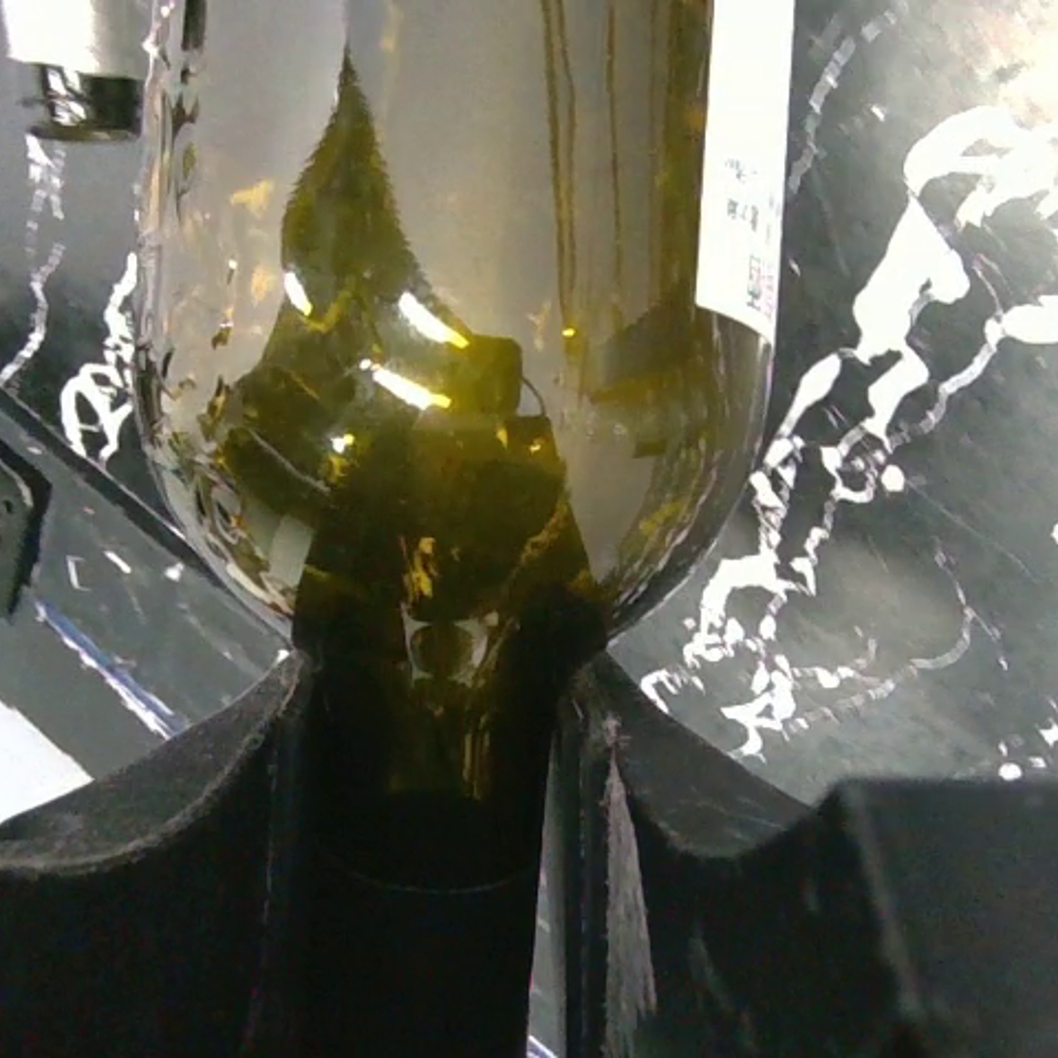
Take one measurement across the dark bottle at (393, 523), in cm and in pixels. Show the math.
True size ≈ 6.2 cm
Endpoints: (181, 520), (714, 529)
Size in the image = √((714 - 181)² + (529 - 520)²) = 533 px
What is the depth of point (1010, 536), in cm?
20.3
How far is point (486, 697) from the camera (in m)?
0.106
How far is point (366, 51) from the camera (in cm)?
9.0
